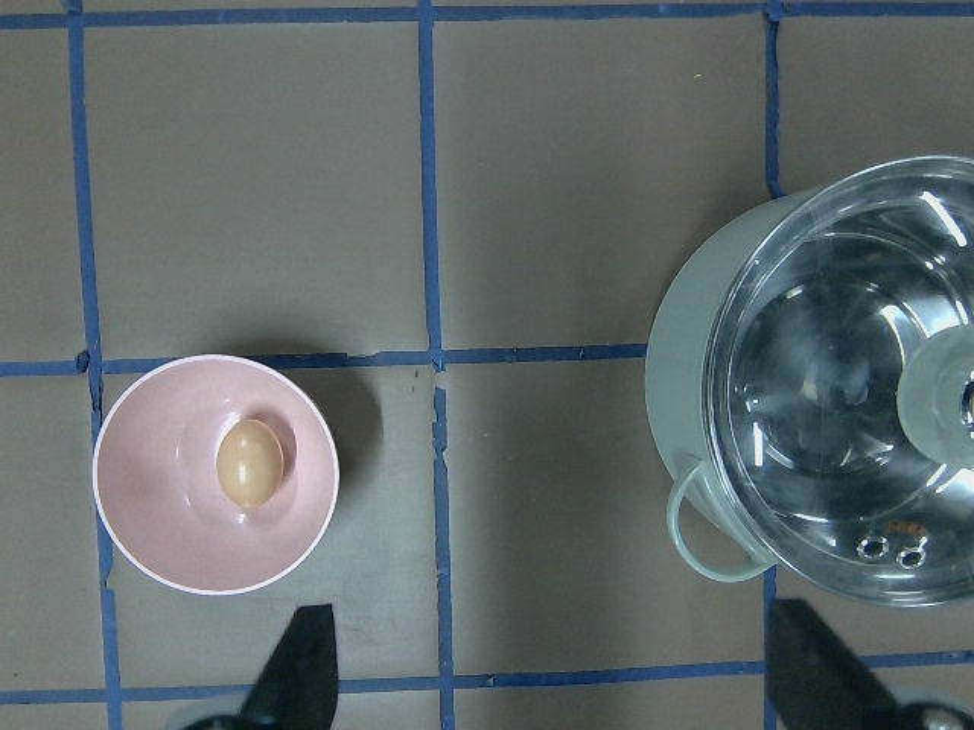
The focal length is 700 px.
In the left-right direction, the pot at (685, 350) is displaced from the claw by 0.100 meters to the right.
The approach depth from the fingertips to the pot at (685, 350) is about 0.254 meters.
To line the gripper up with the egg at (248, 463), it needs to move 0.172 meters to the left.
To line up on the pot at (685, 350), the camera view shows the gripper should go up.
